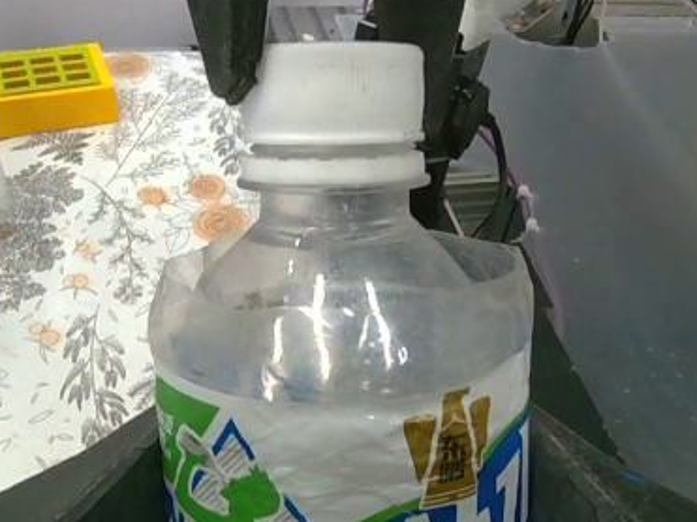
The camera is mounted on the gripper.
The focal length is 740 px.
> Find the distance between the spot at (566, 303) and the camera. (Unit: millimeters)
Approximately 506 mm.
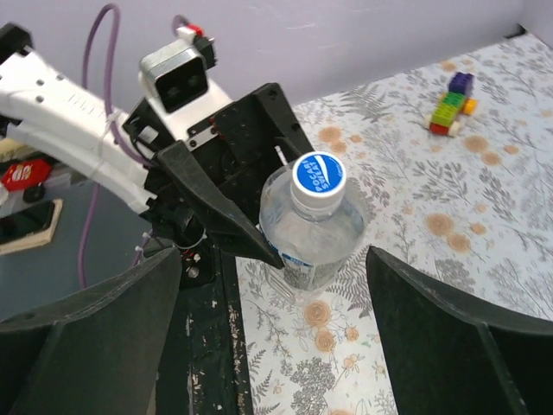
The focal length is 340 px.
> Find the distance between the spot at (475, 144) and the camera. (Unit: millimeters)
Approximately 599 mm.
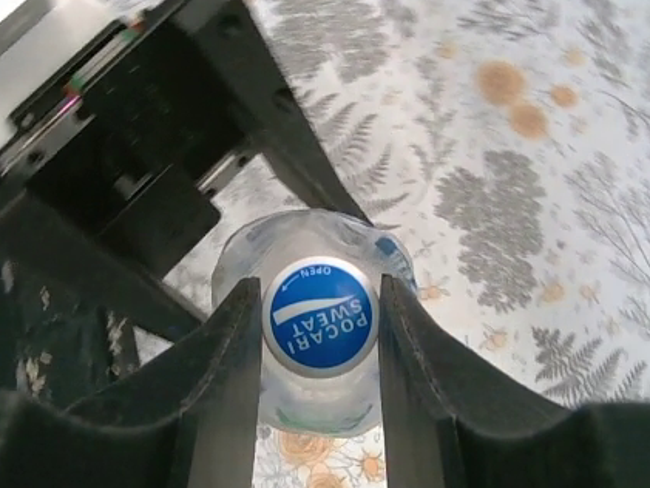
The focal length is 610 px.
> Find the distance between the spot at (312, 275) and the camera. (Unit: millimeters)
Approximately 134 mm.
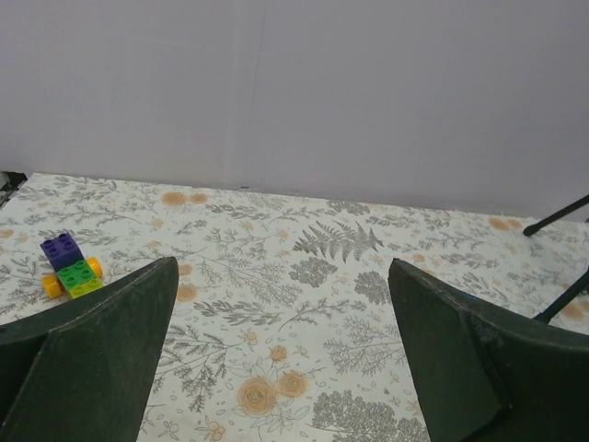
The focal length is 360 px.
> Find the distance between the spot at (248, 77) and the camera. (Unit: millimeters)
Approximately 540 mm.
